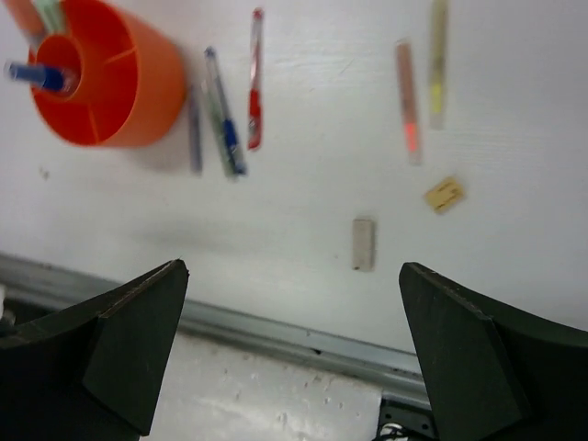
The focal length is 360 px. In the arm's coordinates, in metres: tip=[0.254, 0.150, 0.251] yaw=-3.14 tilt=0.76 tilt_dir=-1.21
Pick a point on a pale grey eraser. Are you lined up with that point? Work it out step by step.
Pale grey eraser: at (364, 227)
Going straight down, the gripper lands at: (369, 203)
Error right in the image ≈ -0.003 m
Error up in the image ≈ -0.025 m
Image right, in the arm's axes = (cos(yaw), sin(yaw)) = (cos(-3.14), sin(-3.14)) = (-1.000, -0.002)
Image up, in the arm's axes = (-sin(yaw), cos(yaw)) = (0.002, -1.000)
Move = error right * image right + error up * image up = -0.003 * (-1.000, -0.002) + (-0.025) * (0.002, -1.000) = (0.003, 0.025) m
New position = tip + move = (0.254, 0.150) + (0.003, 0.025) = (0.257, 0.175) m
Distance to move = sqrt(0.003^2 + 0.025^2) = 0.025 m
Lined up (within 0.02 m)? 0.025 >= 0.02, so no
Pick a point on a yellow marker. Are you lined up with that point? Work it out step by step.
Yellow marker: at (435, 105)
Going straight down, the gripper lands at: (369, 203)
Error right in the image ≈ 0.062 m
Error up in the image ≈ 0.096 m
Image right, in the arm's axes = (cos(yaw), sin(yaw)) = (cos(-3.14), sin(-3.14)) = (-1.000, -0.002)
Image up, in the arm's axes = (-sin(yaw), cos(yaw)) = (0.002, -1.000)
Move = error right * image right + error up * image up = 0.062 * (-1.000, -0.002) + 0.096 * (0.002, -1.000) = (-0.062, -0.096) m
New position = tip + move = (0.254, 0.150) + (-0.062, -0.096) = (0.192, 0.054) m
Distance to move = sqrt((-0.062)^2 + (-0.096)^2) = 0.114 m
Lined up (within 0.02 m)? 0.114 >= 0.02, so no
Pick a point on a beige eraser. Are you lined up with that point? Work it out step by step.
Beige eraser: at (447, 193)
Going straight down, the gripper lands at: (369, 203)
Error right in the image ≈ 0.076 m
Error up in the image ≈ 0.012 m
Image right, in the arm's axes = (cos(yaw), sin(yaw)) = (cos(-3.14), sin(-3.14)) = (-1.000, -0.002)
Image up, in the arm's axes = (-sin(yaw), cos(yaw)) = (0.002, -1.000)
Move = error right * image right + error up * image up = 0.076 * (-1.000, -0.002) + 0.012 * (0.002, -1.000) = (-0.076, -0.012) m
New position = tip + move = (0.254, 0.150) + (-0.076, -0.012) = (0.178, 0.138) m
Distance to move = sqrt((-0.076)^2 + (-0.012)^2) = 0.077 m
Lined up (within 0.02 m)? 0.077 >= 0.02, so no
